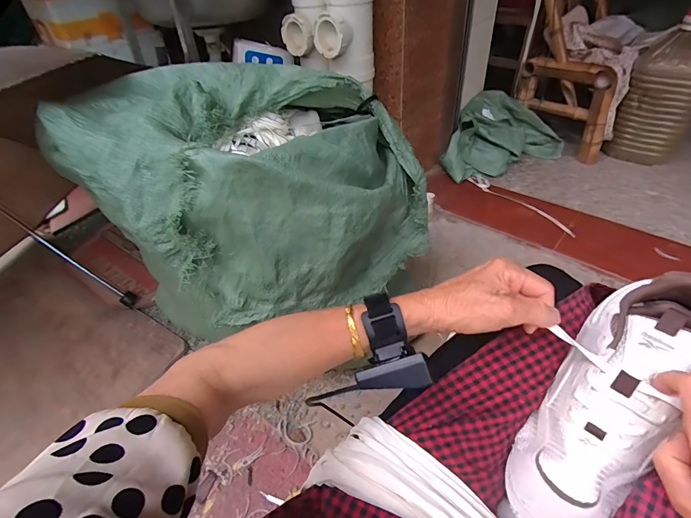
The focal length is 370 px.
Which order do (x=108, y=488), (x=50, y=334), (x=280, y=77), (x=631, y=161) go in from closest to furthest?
(x=108, y=488)
(x=280, y=77)
(x=50, y=334)
(x=631, y=161)

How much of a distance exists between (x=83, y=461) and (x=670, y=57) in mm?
1489

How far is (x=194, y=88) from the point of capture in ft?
2.26

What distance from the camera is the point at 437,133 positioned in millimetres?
1229

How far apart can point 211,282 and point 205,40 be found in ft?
2.61

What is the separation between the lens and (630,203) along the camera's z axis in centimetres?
106.1

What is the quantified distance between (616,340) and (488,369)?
115 mm

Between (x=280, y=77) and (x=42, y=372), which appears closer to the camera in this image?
(x=280, y=77)

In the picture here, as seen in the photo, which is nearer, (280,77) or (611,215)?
(280,77)

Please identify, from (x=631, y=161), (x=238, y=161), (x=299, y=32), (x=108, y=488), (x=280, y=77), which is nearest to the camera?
(x=108, y=488)

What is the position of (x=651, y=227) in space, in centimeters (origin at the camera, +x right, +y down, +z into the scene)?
(81.8, -8.4, 99.9)

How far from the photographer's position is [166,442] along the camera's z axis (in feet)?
0.77

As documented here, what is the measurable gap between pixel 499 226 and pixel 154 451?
100.4 cm

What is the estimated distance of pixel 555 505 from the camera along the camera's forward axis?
318 millimetres

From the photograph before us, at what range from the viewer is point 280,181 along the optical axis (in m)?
0.54

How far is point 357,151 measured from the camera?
1.987 feet

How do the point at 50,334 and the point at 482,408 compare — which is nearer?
the point at 482,408

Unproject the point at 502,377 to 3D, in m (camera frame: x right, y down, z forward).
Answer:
(0.158, 0.119, 0.376)

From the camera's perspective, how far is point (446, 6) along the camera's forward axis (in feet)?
3.30

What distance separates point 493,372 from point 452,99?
3.387ft

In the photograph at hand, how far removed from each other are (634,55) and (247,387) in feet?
4.71

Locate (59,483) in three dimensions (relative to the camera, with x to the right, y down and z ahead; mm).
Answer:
(-145, 114, 190)

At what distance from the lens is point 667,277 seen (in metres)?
0.35
